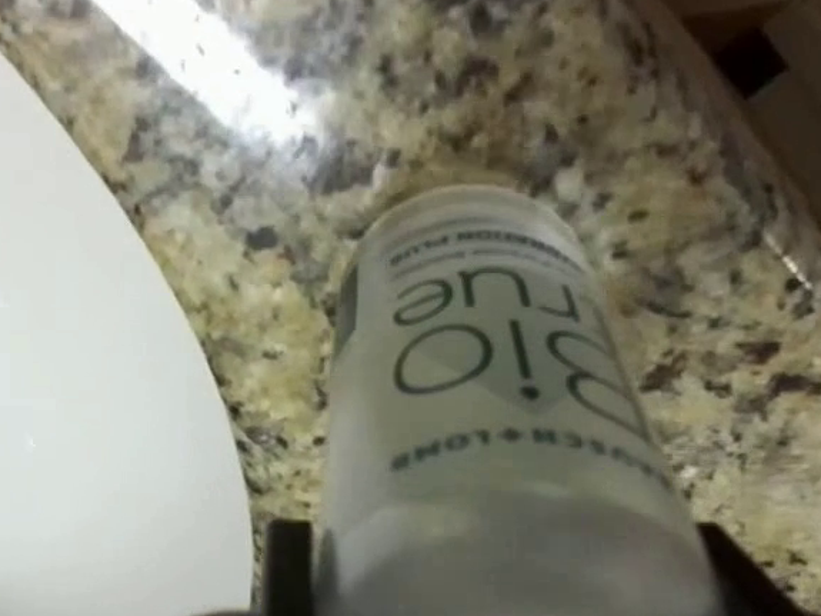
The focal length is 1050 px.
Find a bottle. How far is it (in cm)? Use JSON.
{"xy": [513, 575], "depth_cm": 12.9}
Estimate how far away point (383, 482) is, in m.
0.15
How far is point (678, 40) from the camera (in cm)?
22.9
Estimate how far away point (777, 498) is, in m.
0.27
